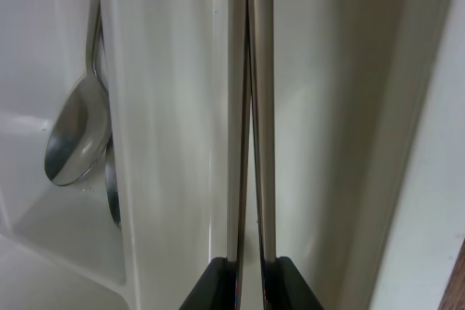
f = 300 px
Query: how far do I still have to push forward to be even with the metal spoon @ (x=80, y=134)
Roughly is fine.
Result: 95 mm
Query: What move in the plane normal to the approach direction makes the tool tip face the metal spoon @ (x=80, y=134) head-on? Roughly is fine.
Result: 102 mm to the left, 12 mm up
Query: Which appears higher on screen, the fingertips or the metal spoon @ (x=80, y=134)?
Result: the metal spoon @ (x=80, y=134)
